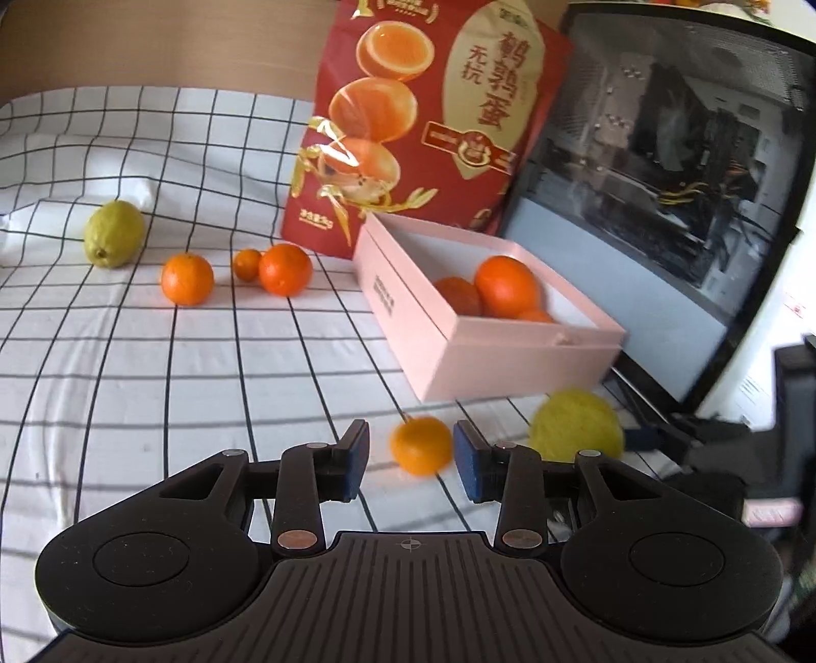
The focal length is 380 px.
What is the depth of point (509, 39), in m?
0.315
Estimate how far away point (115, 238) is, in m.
0.240
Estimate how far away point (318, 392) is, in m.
0.232
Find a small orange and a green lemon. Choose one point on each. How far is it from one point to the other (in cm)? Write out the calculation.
Small orange: at (421, 445), depth: about 19.5 cm
Green lemon: at (113, 233), depth: about 23.8 cm
Difference in the image plane: about 28.9 cm
Depth difference = 23.8 - 19.5 = 4.3 cm
Total distance = sqrt(difference in the image plane^2 + depth difference^2) = sqrt(28.9^2 + 4.3^2) = 29.2 cm
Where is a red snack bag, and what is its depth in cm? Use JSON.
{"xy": [424, 128], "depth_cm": 34.8}
